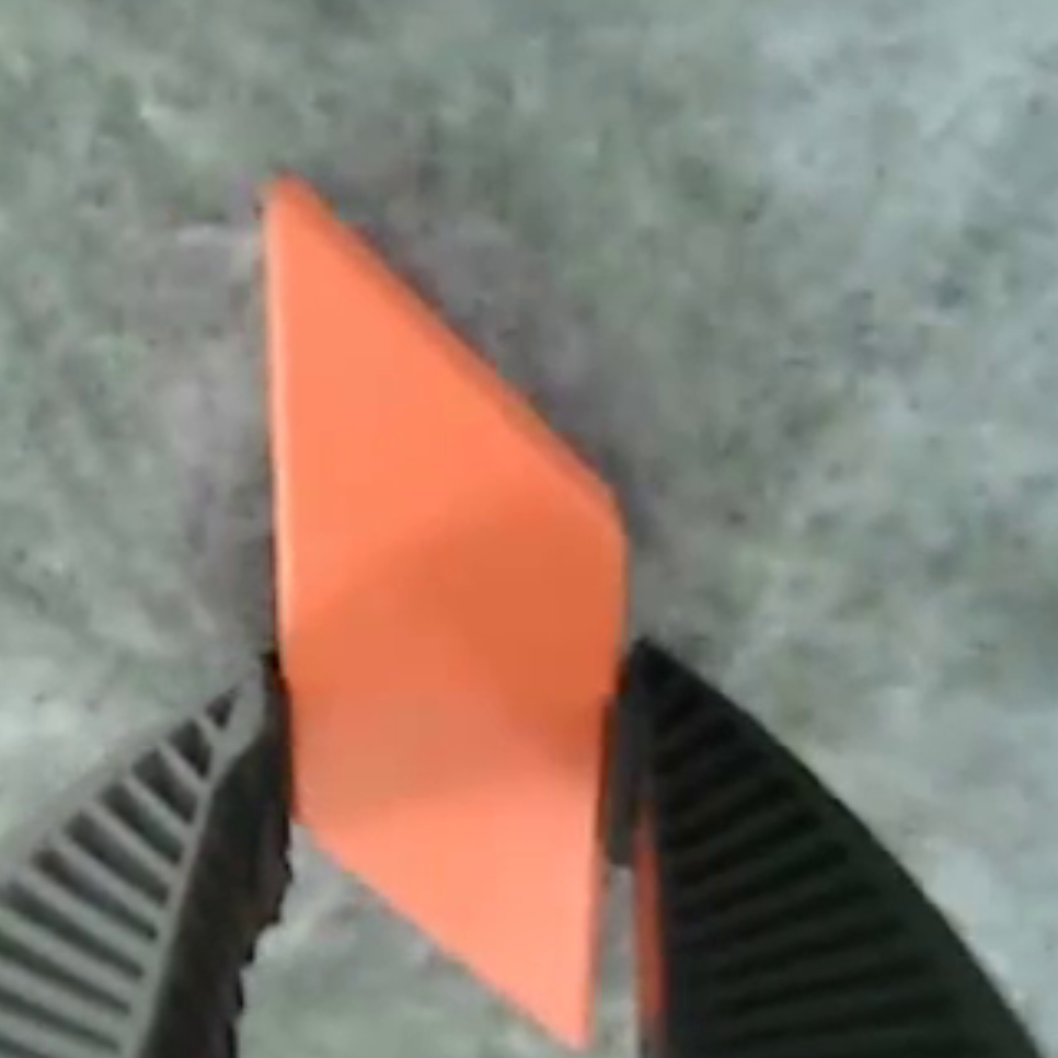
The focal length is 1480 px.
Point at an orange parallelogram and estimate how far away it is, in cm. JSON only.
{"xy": [445, 543], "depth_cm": 11.2}
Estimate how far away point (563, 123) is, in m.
0.106
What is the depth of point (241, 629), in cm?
12.1
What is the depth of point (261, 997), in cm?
13.4
